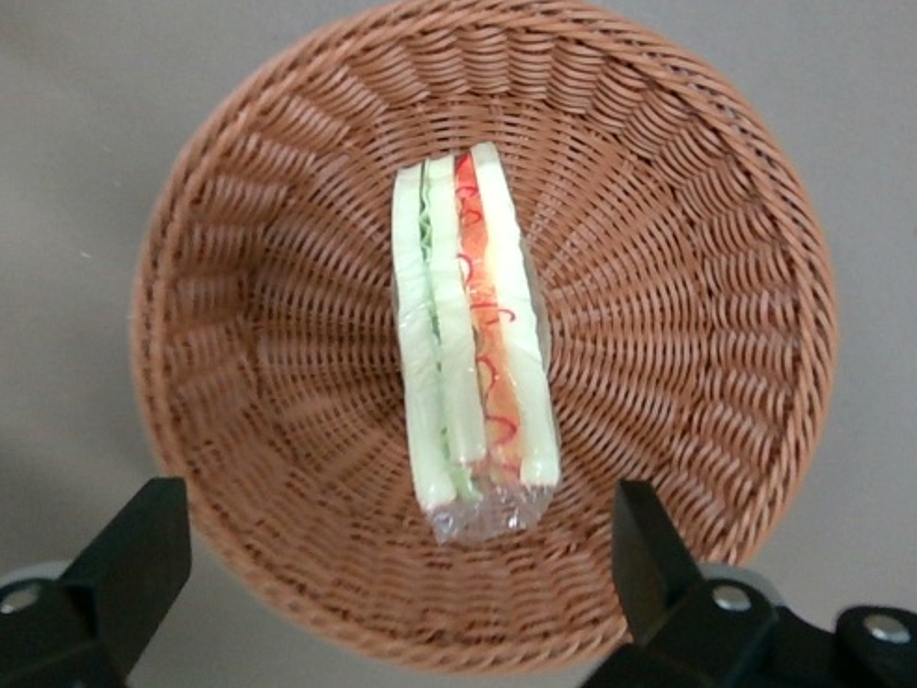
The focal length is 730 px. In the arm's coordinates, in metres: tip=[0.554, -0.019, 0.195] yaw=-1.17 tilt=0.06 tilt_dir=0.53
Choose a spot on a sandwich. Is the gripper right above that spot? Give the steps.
Sandwich: at (474, 344)
Going straight down, the gripper lands at: (424, 389)
Error right in the image ≈ 0.017 m
Error up in the image ≈ 0.014 m
Image right, in the arm's axes = (cos(yaw), sin(yaw)) = (cos(-1.17), sin(-1.17)) = (0.390, -0.921)
Image up, in the arm's axes = (-sin(yaw), cos(yaw)) = (0.921, 0.390)
Move = error right × image right + error up × image up = 0.017 × (0.390, -0.921) + 0.014 × (0.921, 0.390) = (0.020, -0.010) m
Goal = tip + move = (0.554, -0.019) + (0.020, -0.010) = (0.574, -0.029) m
Distance to move = √(0.020² + (-0.010)²) = 0.022 m
Lined up (within 0.02 m)? 0.022 ≥ 0.02, so no
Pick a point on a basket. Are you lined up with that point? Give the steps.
Basket: at (679, 232)
Going straight down, the gripper lands at: (424, 389)
Error right in the image ≈ 0.114 m
Error up in the image ≈ 0.045 m
Image right, in the arm's axes = (cos(yaw), sin(yaw)) = (cos(-1.17), sin(-1.17)) = (0.390, -0.921)
Image up, in the arm's axes = (-sin(yaw), cos(yaw)) = (0.921, 0.390)
Move = error right × image right + error up × image up = 0.114 × (0.390, -0.921) + 0.045 × (0.921, 0.390) = (0.086, -0.087) m
Goal = tip + move = (0.554, -0.019) + (0.086, -0.087) = (0.640, -0.106) m
Distance to move = √(0.086² + (-0.087)²) = 0.122 m
Lined up (within 0.02 m)? 0.122 ≥ 0.02, so no
